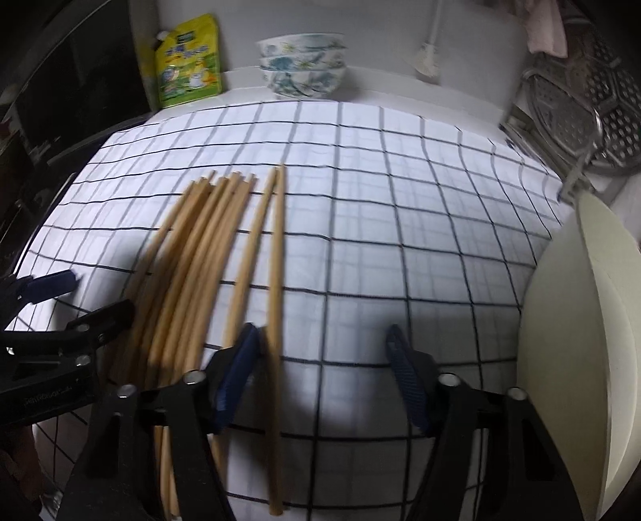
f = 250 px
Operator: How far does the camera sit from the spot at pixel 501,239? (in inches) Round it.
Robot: 7 in
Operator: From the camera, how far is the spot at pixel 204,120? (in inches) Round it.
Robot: 9 in
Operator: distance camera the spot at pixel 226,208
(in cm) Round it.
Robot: 17 cm
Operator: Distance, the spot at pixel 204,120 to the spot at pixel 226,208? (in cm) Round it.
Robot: 18 cm
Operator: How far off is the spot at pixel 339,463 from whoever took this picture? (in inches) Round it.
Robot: 4 in
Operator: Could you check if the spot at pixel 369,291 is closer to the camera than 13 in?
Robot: Yes
